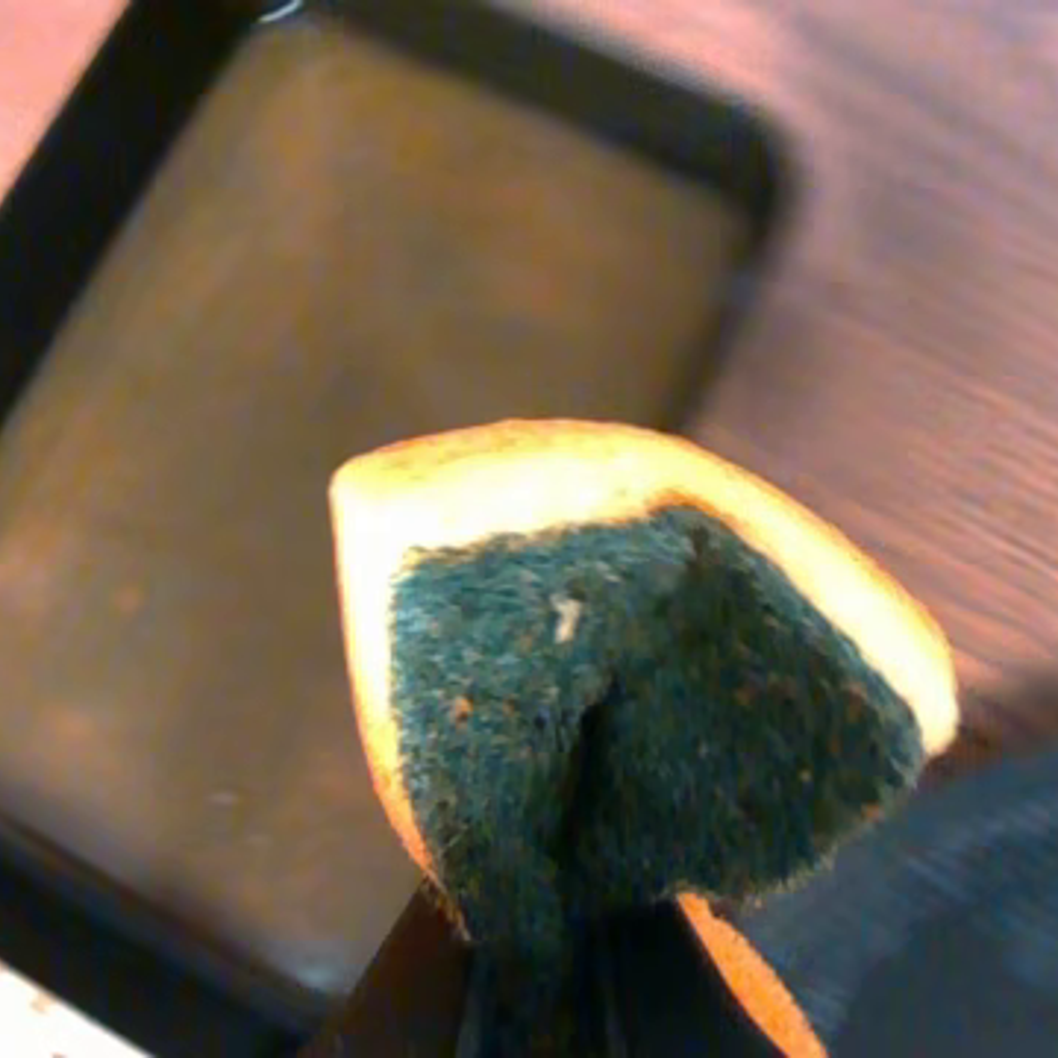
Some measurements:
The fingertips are 0.164 m off the table.
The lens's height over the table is 0.263 m.
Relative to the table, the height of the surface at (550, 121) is 0.000 m.
